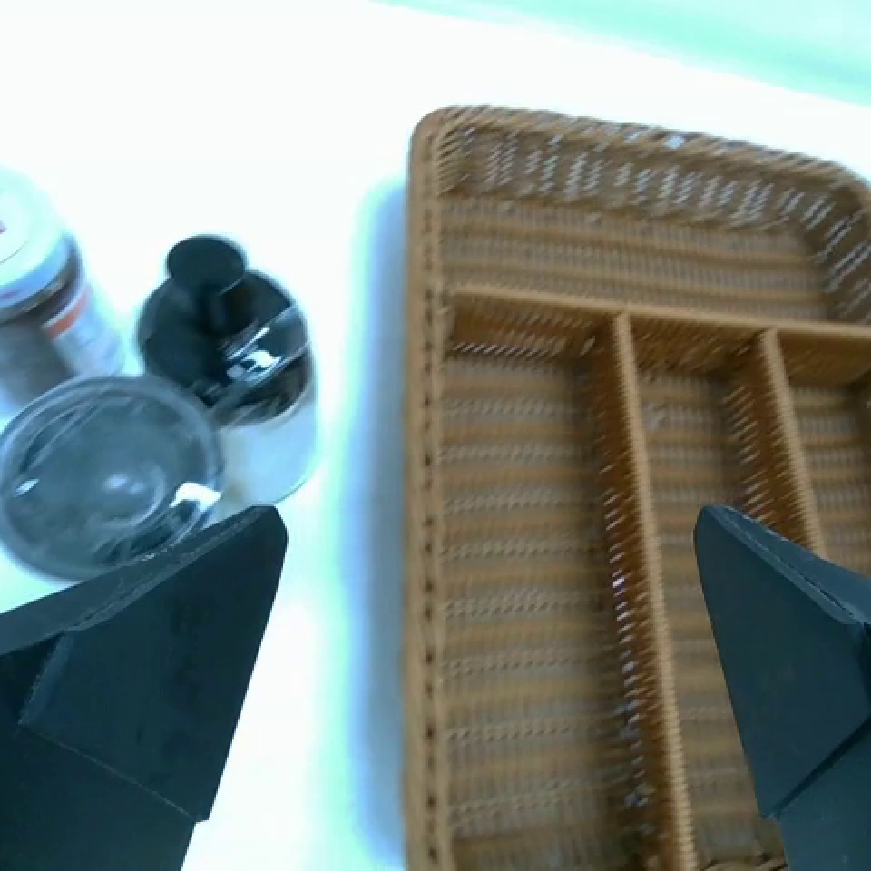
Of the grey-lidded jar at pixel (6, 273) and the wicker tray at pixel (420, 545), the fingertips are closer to the wicker tray.
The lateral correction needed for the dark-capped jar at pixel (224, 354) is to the left.
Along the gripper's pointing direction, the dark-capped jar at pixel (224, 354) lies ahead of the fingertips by 9.3cm.
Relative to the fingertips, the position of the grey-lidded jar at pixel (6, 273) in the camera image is higher.
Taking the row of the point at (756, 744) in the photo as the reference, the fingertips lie above it.
